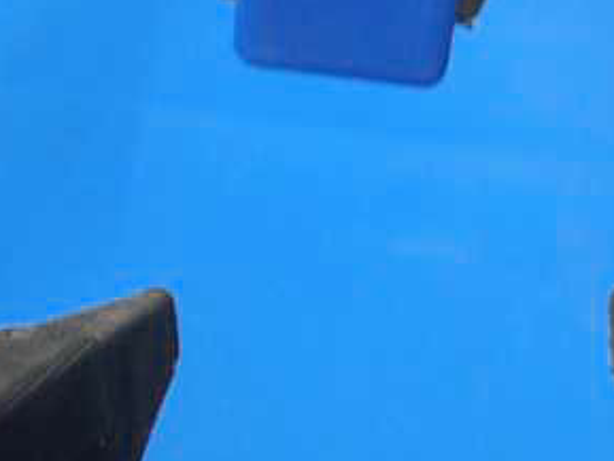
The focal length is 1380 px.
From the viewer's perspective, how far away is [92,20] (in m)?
0.629

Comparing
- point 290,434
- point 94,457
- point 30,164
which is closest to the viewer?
point 94,457

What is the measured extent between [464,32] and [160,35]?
140 mm

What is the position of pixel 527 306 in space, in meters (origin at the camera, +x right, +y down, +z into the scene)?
(0.085, 0.029, 0.526)

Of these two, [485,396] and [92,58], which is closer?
[485,396]

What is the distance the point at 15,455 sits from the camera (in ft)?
0.369

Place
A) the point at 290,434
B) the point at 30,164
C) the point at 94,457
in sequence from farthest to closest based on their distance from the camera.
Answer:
the point at 30,164, the point at 290,434, the point at 94,457

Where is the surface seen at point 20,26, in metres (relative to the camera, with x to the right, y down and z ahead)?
(-0.126, -0.090, 0.620)

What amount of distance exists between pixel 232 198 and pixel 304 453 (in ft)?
0.420

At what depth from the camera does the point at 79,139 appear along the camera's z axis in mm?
572

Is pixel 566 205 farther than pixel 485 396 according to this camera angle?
Yes

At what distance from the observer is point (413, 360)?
0.502 meters

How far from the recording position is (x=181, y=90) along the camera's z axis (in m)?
0.600

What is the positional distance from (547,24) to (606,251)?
14.8cm

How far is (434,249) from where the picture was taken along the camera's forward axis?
0.544 meters

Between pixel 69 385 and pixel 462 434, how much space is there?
0.366 metres

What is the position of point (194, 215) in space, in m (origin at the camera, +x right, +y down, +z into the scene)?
(-0.044, -0.006, 0.546)

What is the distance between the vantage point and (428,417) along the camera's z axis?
0.483 meters

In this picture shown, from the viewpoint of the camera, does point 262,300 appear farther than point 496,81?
No

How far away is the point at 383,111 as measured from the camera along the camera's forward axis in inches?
23.71

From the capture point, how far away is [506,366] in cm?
50.3

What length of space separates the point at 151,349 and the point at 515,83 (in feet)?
1.601

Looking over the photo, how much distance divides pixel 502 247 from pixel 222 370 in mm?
130
